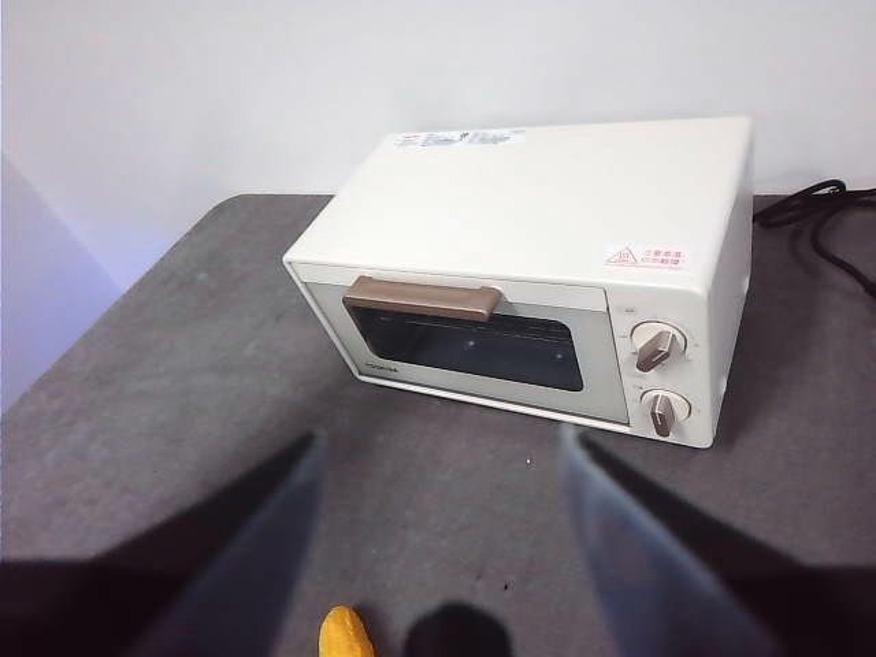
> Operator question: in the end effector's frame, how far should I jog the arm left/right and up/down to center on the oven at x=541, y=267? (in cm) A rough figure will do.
right by 7, then down by 5
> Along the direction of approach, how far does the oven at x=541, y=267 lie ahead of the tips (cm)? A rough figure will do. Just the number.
31
